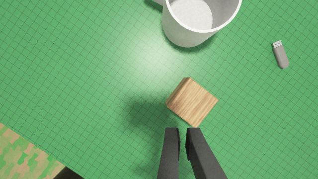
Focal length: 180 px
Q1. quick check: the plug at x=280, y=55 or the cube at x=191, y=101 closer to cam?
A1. The cube.

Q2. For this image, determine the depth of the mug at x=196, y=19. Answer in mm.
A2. Approximately 306 millimetres.

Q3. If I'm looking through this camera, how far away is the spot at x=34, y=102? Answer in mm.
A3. Approximately 314 millimetres.

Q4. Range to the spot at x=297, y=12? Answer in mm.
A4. Approximately 313 millimetres.

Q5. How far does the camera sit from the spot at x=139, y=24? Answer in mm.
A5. Approximately 309 millimetres.

